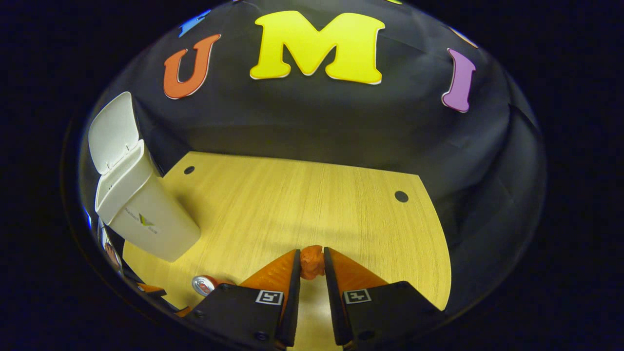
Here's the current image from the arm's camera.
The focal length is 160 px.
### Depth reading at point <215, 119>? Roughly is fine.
430 millimeters

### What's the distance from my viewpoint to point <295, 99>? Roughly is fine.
380 millimeters

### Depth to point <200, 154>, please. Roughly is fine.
585 millimeters

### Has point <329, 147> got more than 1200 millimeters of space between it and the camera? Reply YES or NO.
NO

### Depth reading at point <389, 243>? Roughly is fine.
342 millimeters

